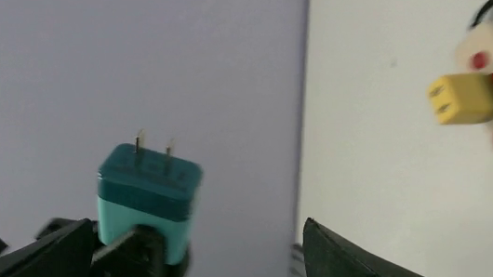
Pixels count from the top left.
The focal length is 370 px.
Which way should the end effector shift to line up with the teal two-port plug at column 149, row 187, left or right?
left
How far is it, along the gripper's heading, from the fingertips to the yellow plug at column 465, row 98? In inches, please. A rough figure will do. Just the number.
7
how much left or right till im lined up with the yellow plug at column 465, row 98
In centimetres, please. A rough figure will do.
right by 22
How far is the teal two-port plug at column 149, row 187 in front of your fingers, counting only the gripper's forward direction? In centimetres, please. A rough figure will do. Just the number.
1
